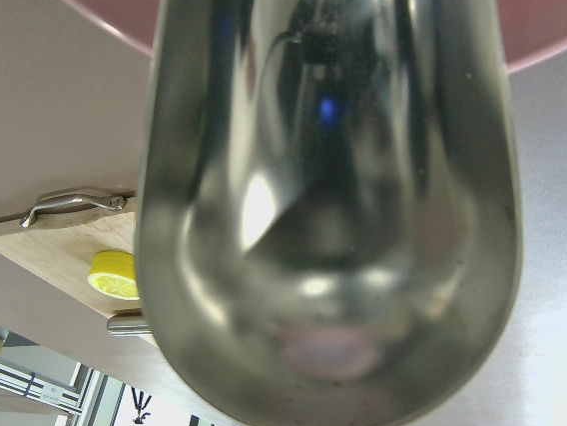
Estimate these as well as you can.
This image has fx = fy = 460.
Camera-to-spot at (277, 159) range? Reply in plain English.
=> Looks like 4.2 in.
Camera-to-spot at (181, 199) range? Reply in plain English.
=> Looks like 4.4 in.
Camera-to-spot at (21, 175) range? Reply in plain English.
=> Looks like 14.7 in.
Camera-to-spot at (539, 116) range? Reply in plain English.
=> Looks like 10.4 in.
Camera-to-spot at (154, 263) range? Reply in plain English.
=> Looks like 4.5 in.
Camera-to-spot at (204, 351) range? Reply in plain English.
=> Looks like 4.4 in.
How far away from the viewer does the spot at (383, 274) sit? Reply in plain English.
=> The camera is 4.3 in from the spot at (383, 274).
